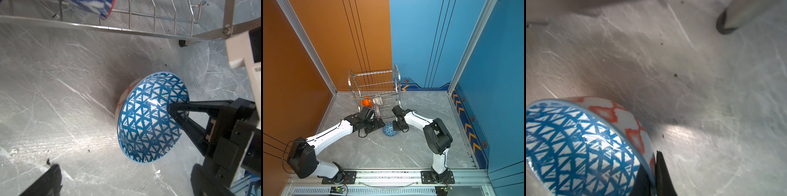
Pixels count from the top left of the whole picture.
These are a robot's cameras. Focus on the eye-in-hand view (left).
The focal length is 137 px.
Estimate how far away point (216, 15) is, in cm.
29.1
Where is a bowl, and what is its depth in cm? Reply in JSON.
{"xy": [145, 126], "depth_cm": 21.9}
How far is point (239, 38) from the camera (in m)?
0.133
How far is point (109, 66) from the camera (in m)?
0.195
